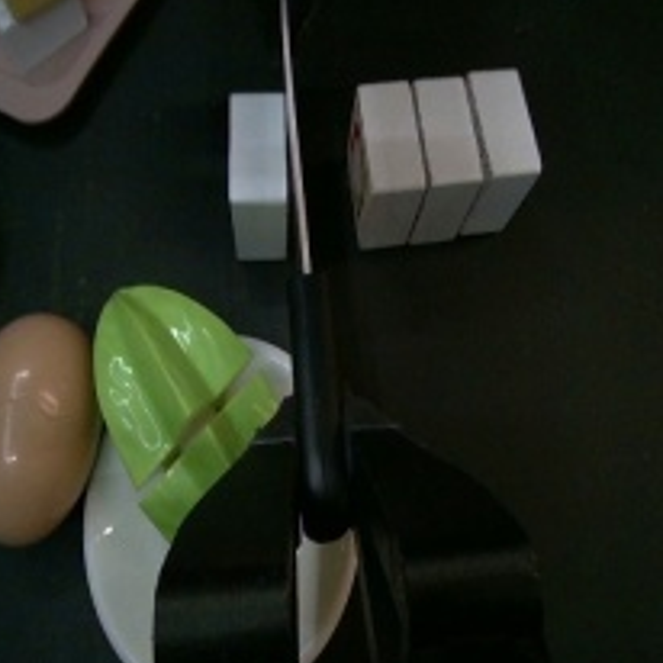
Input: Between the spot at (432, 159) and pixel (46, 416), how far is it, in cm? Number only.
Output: 14
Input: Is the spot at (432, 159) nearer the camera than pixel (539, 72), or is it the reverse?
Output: spot at (432, 159)
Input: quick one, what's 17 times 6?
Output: 17 times 6 is 102.
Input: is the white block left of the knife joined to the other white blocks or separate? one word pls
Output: Separate
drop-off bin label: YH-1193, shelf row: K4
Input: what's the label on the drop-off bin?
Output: The drop-off bin label is YH-1193.
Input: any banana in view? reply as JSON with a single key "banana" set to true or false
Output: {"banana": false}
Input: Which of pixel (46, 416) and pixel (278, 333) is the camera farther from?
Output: pixel (278, 333)
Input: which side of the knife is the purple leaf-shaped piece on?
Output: The leaf-shaped piece is green, not purple, and it's to the left of the knife.
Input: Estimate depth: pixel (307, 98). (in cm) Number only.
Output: 24
